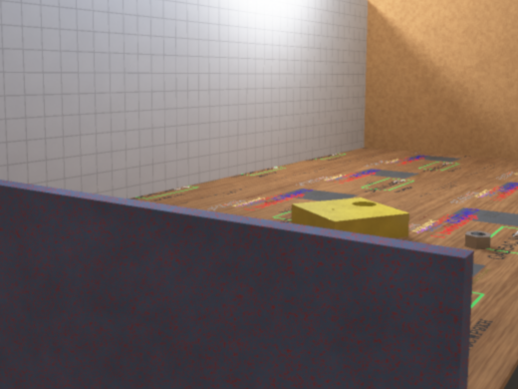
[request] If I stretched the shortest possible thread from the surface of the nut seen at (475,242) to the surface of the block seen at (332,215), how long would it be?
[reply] ~0.098 metres.
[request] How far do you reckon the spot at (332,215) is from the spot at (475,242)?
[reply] ~0.235 metres.
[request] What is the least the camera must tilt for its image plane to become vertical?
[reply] ~11 deg.
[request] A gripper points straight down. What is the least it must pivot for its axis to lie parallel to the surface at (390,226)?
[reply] ~0 deg.
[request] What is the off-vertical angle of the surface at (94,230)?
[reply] ~0 deg.
